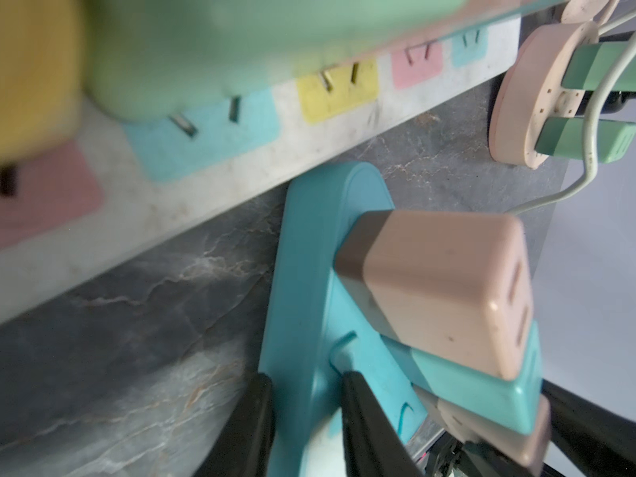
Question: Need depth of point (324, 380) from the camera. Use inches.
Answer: Estimated at 3.4 in.

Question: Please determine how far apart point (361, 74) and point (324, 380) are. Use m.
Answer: It's about 0.089 m.

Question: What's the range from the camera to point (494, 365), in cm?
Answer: It's 7.6 cm away.

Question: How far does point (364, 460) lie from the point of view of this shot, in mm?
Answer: The depth is 63 mm.

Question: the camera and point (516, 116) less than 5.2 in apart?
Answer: nope

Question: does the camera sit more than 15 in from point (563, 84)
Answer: nope

